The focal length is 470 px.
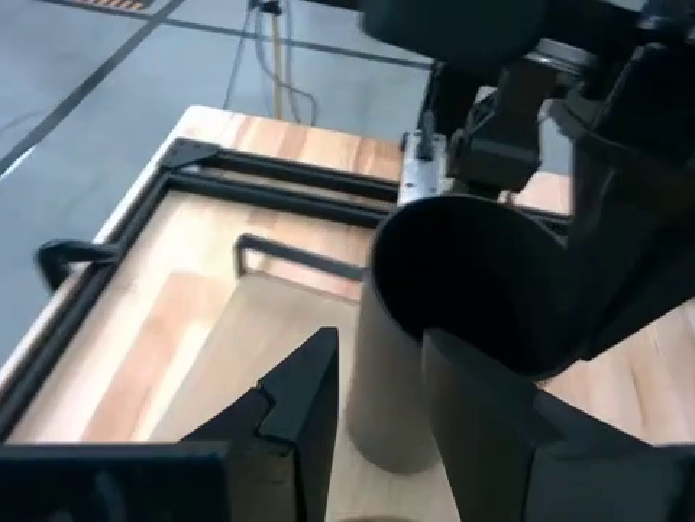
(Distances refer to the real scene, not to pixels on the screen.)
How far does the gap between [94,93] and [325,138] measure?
198.0 cm

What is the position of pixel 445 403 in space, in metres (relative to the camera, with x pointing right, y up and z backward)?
(0.019, -0.027, -0.089)

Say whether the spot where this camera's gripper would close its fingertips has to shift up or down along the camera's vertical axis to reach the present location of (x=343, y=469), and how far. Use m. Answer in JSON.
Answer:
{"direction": "down", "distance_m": 0.089}

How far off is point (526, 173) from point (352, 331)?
0.852ft

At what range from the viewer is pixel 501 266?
178 mm

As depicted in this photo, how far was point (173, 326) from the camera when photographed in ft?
1.49

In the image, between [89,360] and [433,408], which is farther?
[89,360]

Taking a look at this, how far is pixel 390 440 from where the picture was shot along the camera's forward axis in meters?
0.20

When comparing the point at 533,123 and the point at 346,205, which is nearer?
the point at 533,123

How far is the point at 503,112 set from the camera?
1.375 feet

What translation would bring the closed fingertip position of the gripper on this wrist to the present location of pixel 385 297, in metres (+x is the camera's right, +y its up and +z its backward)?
(0.007, 0.005, -0.076)

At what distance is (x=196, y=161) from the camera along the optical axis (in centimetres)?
59.0

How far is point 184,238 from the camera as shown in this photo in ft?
1.73

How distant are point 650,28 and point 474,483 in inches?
4.34

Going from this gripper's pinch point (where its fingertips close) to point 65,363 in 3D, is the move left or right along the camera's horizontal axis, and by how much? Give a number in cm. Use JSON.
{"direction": "left", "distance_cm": 26.4}

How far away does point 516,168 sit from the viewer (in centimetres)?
44.9

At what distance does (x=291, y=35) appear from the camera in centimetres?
265.4

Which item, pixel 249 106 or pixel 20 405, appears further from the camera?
pixel 249 106

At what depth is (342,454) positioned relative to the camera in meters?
0.25

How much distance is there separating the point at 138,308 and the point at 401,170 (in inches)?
14.75

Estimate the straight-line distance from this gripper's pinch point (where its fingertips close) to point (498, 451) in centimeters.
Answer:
4.5

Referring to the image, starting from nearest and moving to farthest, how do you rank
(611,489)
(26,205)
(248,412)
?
(611,489)
(248,412)
(26,205)

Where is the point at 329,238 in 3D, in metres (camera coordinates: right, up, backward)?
(-0.022, 0.026, -0.553)

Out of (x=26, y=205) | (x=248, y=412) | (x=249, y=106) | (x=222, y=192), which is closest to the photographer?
(x=248, y=412)

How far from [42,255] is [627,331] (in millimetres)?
501

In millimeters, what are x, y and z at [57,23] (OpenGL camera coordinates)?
(-1614, 1315, -2561)

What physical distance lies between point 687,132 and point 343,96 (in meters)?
2.33
